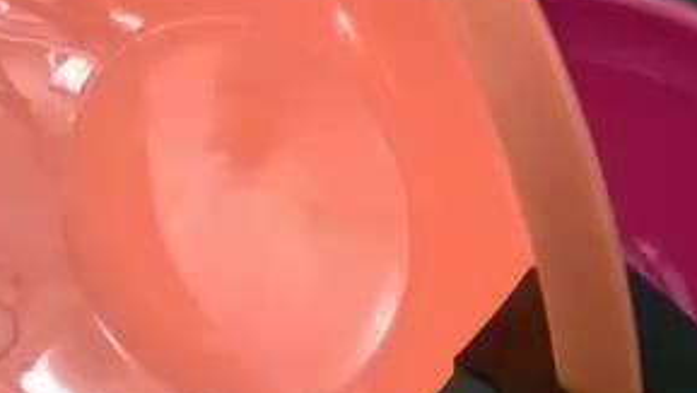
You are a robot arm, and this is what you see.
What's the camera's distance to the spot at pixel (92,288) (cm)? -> 16.6 cm
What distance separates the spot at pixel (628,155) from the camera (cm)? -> 28.5 cm
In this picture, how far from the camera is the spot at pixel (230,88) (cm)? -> 14.9 cm
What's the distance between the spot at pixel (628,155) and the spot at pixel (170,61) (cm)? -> 19.3 cm
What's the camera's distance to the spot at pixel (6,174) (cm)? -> 16.8 cm
